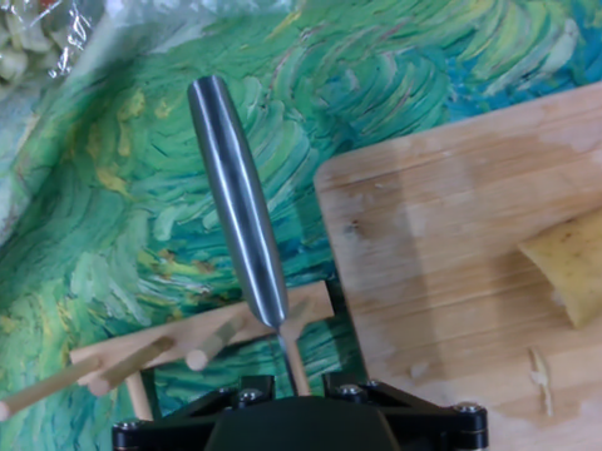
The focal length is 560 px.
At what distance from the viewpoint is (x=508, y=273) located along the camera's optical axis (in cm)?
31.5

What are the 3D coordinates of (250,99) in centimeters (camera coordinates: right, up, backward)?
(-2.9, 7.4, -34.2)

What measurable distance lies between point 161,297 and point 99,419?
0.259ft

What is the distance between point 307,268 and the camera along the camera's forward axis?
34.0cm

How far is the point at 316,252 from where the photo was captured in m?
0.339

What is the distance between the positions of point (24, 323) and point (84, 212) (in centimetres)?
7.6

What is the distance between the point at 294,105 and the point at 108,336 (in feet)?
0.569

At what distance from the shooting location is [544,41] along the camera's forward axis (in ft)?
1.074

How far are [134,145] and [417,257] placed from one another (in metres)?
0.174

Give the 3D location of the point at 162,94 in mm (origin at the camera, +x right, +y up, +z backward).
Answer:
(-80, 77, -347)

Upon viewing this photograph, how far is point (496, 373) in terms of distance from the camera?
317 mm

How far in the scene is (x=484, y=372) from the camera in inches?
12.49

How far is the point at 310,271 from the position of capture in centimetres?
34.0

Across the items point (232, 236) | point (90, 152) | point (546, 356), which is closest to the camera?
point (232, 236)

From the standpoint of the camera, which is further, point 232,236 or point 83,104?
point 83,104

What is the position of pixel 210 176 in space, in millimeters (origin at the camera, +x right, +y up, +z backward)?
(-39, 22, -255)

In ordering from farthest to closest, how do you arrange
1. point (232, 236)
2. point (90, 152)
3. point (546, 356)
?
1. point (90, 152)
2. point (546, 356)
3. point (232, 236)

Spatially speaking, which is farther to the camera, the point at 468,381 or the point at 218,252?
the point at 218,252

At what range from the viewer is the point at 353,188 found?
323mm

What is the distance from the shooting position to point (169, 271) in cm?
34.7

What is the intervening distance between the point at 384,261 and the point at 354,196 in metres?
0.039

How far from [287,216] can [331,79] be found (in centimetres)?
8.1
